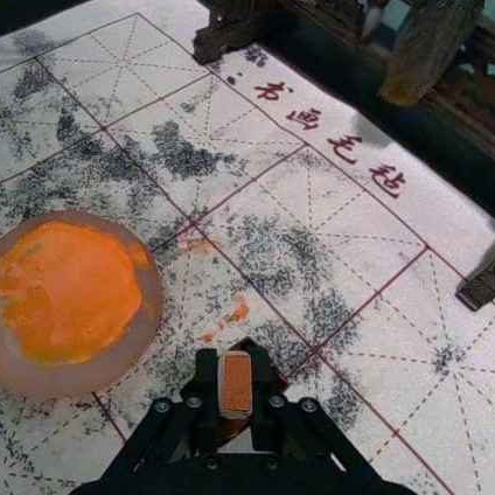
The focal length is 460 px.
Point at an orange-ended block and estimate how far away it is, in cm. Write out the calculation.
Position in the image: (236, 383)
Edges: (235, 350), (235, 419)
Span in the image = 419 − 350 = 69 px
Actual span ≈ 2.0 cm
Distance from the camera = focal length × actual span ÷ span in the image = 460 × 2.0 ÷ 69 = 13.3 cm
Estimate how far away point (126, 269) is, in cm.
23.8
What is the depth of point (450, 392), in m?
0.224
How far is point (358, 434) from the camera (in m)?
0.212
